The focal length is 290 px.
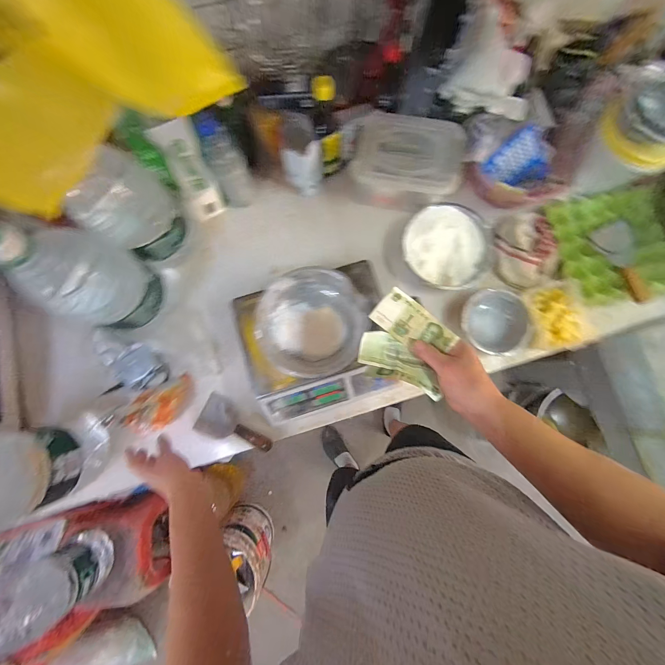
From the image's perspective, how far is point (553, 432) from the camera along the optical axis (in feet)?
1.120

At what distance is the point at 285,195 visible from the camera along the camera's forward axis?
30.74 inches

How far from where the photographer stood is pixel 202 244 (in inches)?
29.71

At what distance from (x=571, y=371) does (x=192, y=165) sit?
1.204 m

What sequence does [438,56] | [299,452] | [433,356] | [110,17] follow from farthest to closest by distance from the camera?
1. [299,452]
2. [438,56]
3. [433,356]
4. [110,17]

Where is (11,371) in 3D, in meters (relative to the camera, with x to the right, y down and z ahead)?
(-0.792, 0.097, 0.710)

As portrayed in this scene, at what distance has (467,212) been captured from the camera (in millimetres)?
721

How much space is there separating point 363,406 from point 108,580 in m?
1.017

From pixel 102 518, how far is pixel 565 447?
1.419 meters

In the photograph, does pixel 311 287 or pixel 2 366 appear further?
pixel 2 366

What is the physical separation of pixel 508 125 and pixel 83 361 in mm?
1203

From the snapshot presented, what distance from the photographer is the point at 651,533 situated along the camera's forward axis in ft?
0.880

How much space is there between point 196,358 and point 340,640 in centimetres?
64.6

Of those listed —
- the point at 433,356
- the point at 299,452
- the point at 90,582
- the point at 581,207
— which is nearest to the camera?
the point at 433,356

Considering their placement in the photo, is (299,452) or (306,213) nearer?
(306,213)

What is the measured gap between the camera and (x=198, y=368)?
74.1 cm

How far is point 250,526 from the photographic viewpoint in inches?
47.83

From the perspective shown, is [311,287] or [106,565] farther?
[106,565]

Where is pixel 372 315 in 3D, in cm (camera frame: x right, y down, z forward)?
(6.1, -2.5, 43.6)

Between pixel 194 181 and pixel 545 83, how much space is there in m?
0.855

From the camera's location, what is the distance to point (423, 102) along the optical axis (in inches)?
25.73

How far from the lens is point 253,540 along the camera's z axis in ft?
3.674

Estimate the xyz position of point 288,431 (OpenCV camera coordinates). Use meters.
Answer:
(-0.108, 0.245, 0.713)
